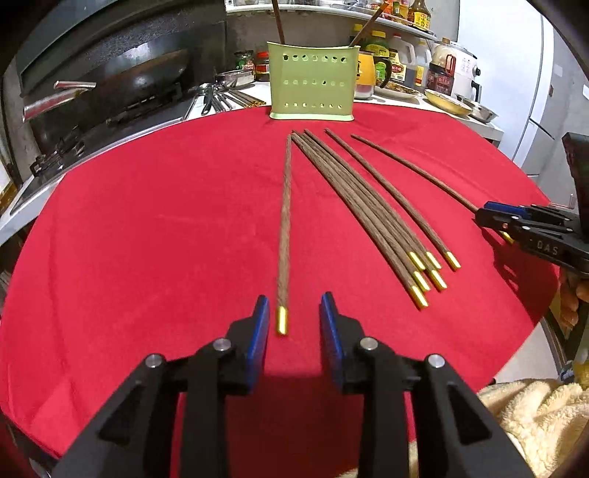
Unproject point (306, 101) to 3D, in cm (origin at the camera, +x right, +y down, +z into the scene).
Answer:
(1.9, -23.1, 30.5)

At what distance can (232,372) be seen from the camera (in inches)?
2.60

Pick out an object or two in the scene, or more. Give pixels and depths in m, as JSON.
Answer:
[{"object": "green holder", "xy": [313, 85], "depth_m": 0.281}, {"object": "red-clothed table", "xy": [147, 220], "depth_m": 0.181}]

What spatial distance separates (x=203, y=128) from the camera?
1.032 feet

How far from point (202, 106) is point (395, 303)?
0.560m

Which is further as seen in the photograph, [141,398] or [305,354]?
[305,354]

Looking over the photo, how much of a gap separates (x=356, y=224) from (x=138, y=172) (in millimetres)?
279

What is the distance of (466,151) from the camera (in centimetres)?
29.9

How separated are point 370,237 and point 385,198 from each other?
0.188ft

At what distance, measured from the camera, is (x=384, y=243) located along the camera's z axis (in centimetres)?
15.7

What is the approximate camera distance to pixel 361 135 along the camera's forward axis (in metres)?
0.291

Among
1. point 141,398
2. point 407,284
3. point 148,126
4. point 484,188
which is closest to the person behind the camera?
point 141,398

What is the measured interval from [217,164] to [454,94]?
984 mm

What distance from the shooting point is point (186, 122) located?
342 mm

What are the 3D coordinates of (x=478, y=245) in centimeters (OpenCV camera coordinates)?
(17.5, -0.2, 16.2)

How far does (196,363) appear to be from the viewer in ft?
0.212

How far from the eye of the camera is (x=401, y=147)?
273mm

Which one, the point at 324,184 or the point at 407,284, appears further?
the point at 324,184
